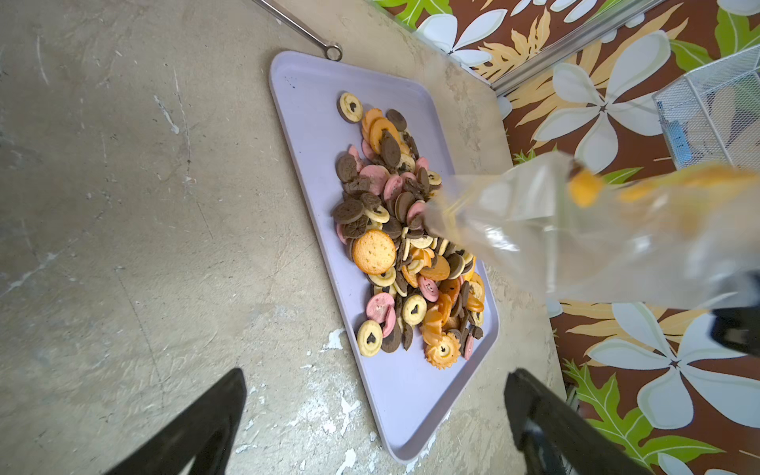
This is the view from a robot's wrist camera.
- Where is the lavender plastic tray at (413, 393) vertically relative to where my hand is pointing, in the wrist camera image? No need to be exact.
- Go 182 mm down.
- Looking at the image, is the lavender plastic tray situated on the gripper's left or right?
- The answer is right.
